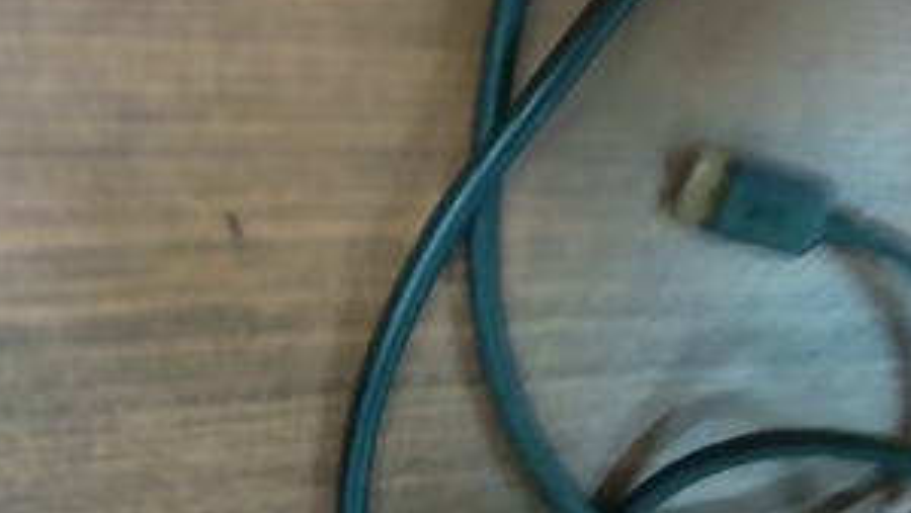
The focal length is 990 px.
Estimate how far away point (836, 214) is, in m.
0.19
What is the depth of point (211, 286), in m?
0.15
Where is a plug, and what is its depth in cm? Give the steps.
Location: (748, 195)
Endpoints: (667, 180), (826, 219)
Size in pixels = sqrt((826 - 667)^2 + (219 - 180)^2) = 164 px
Real size ≈ 3.1 cm
Depth = focal length * real size / size in pixels = 990 * 3.1 / 164 = 18.7 cm
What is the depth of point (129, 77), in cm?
13.9
